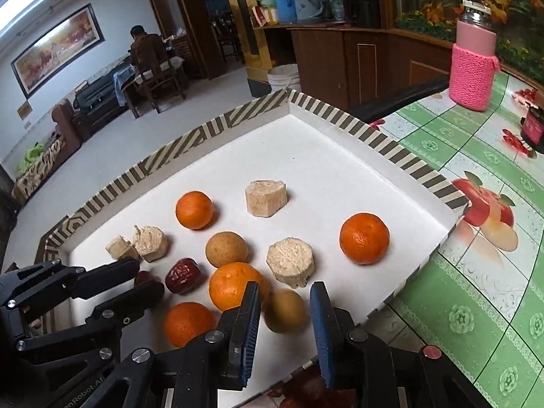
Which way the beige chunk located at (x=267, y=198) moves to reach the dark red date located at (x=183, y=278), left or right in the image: left.
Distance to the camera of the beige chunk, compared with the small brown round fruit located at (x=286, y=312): farther.
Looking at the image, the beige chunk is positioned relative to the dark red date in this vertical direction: up.
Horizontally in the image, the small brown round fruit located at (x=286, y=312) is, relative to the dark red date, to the right.
